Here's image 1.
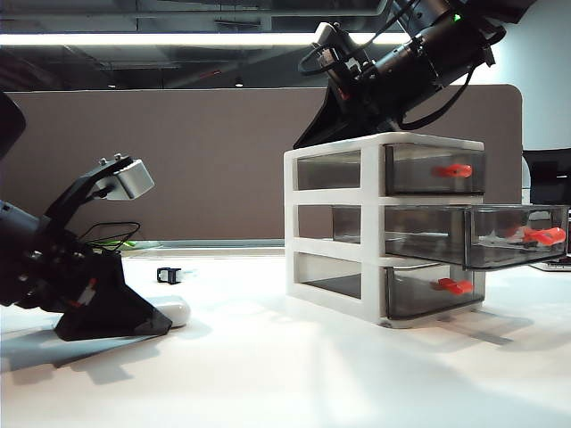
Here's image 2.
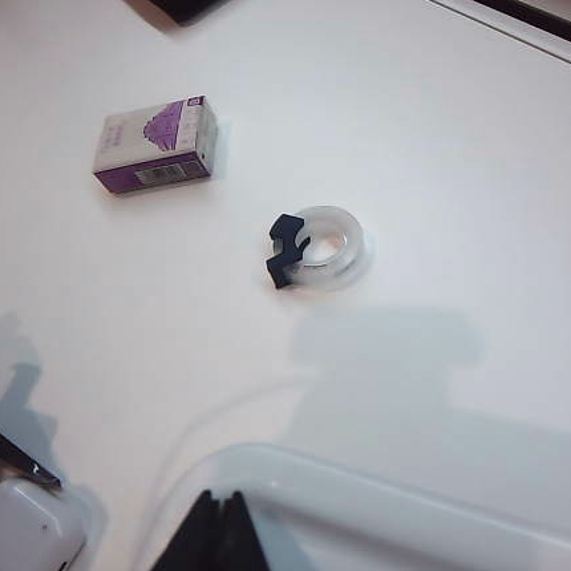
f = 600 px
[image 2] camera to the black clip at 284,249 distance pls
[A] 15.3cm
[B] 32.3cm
[B]
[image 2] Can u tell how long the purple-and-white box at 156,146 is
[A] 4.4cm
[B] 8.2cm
[B]
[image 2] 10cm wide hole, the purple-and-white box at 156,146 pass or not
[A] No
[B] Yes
[B]
